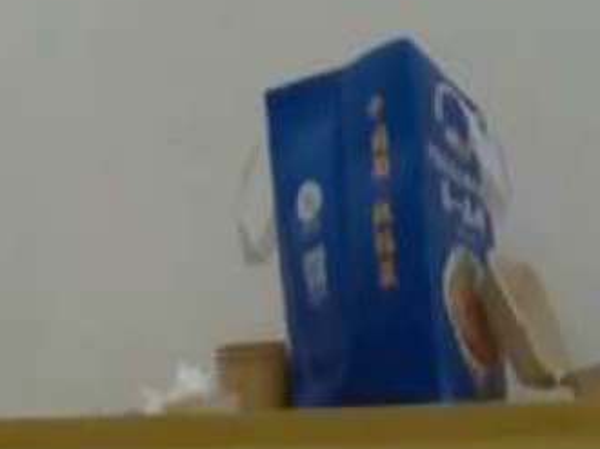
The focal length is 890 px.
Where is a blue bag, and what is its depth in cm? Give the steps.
Location: (373, 140)
Endpoints: (277, 233), (489, 215)
Size in the image = sqrt((489 - 277)**2 + (233 - 215)**2) = 213 px
Physical size ~ 25.6 cm
Distance = focal length * physical size / size in the image = 890 * 25.6 / 213 = 107.0 cm
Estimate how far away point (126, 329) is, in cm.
148.1
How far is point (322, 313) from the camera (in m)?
0.985
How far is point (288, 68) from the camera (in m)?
1.457
